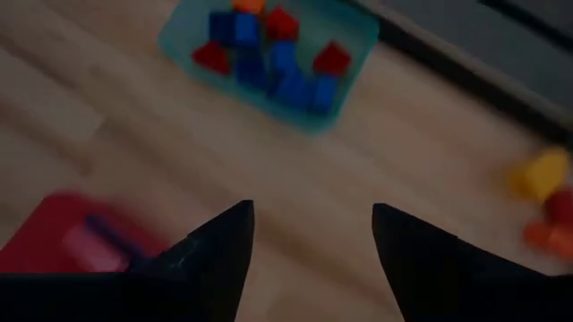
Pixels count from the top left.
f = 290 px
offset fingertips→the red block at <331, 63>, gripper frame, all three axes
(Unit: centimeters)

Right 3.5 centimetres / up 4.5 centimetres / forward 23.5 centimetres

I need to know whether the small blue studded plastic brick at <283, 57> is less than 17 centimetres from the hand's fingertips. Yes or no?

No

Check: the yellow block at <535, 178> lies to the left of the end effector? Yes or no?

No

Measured only along the gripper's pointing direction, how far away from the fingertips is the yellow block at <535, 178>? (Unit: centimeters)

Around 18.0 centimetres

